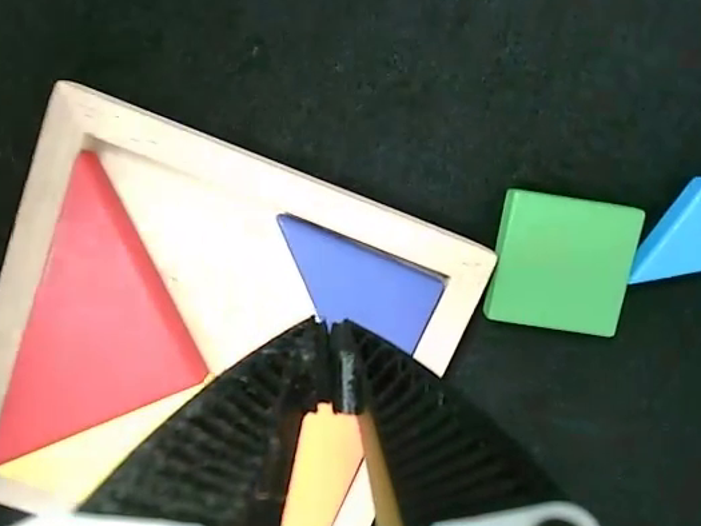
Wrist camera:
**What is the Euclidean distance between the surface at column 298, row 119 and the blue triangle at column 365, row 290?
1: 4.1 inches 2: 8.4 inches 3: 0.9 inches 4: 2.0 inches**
4

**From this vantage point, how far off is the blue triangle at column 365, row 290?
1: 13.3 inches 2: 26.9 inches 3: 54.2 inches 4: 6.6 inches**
4

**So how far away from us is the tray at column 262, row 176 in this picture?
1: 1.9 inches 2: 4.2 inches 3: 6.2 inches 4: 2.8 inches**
3

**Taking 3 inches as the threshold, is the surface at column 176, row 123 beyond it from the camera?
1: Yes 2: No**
1

